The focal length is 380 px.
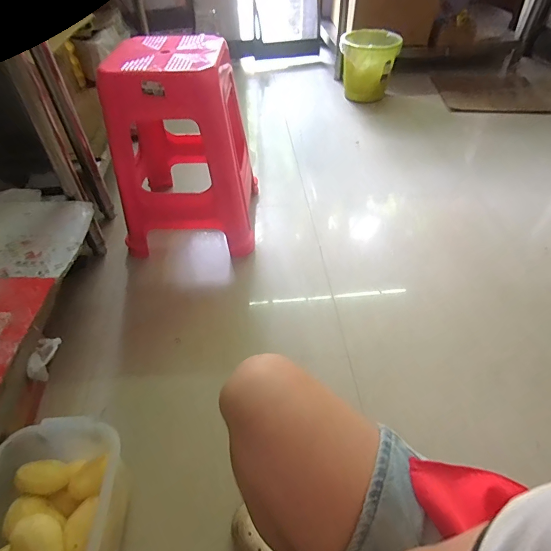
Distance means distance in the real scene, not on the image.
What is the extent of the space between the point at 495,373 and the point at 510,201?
2.333 feet

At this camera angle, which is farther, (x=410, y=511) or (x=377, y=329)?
(x=377, y=329)

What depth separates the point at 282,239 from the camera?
4.158ft

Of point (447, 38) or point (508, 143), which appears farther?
point (447, 38)

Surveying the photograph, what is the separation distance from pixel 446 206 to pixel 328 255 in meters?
0.50

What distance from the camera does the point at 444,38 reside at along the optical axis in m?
2.09

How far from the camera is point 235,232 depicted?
1120 millimetres

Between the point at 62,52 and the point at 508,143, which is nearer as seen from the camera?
the point at 62,52

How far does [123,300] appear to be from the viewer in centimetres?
107.6

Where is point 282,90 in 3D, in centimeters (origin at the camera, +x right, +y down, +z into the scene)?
(4.1, -109.8, 224.5)

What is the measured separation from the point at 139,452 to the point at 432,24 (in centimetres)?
237.7

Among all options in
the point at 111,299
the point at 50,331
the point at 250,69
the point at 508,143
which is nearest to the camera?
the point at 50,331

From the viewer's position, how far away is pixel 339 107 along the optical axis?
6.100ft

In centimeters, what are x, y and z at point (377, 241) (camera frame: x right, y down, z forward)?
(32.7, -10.8, 121.8)

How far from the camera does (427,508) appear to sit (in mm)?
367

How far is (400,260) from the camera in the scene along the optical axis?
117.4cm

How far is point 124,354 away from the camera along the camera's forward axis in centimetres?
91.9

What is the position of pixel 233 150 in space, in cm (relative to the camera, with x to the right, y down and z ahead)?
(-11.3, -33.1, 100.7)

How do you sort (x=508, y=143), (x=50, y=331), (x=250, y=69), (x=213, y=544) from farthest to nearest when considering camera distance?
(x=250, y=69)
(x=508, y=143)
(x=50, y=331)
(x=213, y=544)

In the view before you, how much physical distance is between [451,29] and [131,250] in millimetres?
2063

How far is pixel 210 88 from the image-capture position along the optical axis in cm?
90.0

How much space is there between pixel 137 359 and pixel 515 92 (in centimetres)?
226.8

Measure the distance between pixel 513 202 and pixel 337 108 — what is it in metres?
0.93
